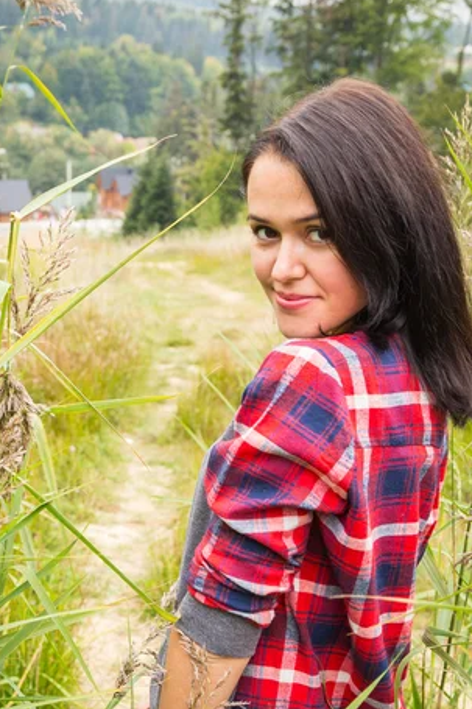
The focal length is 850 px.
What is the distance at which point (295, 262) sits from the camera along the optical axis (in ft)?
3.62

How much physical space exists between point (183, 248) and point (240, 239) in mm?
1313

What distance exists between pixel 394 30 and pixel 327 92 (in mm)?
29831

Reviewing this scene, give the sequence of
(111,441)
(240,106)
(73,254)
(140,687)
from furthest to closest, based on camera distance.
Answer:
(240,106) → (111,441) → (140,687) → (73,254)

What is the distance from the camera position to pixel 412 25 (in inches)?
1126

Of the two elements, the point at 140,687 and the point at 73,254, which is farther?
the point at 140,687

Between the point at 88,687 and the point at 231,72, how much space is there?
99.8 ft

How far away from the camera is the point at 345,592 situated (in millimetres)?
1042

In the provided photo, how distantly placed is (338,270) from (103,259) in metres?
9.60

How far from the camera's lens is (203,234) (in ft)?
64.8

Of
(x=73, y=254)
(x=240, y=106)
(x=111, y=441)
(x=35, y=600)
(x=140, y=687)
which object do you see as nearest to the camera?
(x=73, y=254)

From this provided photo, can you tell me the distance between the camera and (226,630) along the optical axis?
999 millimetres

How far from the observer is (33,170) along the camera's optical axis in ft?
205

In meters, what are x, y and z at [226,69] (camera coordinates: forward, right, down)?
(31.72, -0.34, -10.39)

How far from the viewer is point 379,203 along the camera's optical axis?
42.7 inches

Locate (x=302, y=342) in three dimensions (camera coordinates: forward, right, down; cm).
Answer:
(100, 8, -1)

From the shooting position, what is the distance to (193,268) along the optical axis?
39.0ft

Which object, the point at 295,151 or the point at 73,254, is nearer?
the point at 73,254

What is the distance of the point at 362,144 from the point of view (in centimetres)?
109

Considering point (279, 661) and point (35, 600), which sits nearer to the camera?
point (279, 661)

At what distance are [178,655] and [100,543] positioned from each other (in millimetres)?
2317

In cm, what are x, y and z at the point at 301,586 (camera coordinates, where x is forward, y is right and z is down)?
(105, 8, 29)

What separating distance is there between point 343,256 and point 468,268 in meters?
0.28
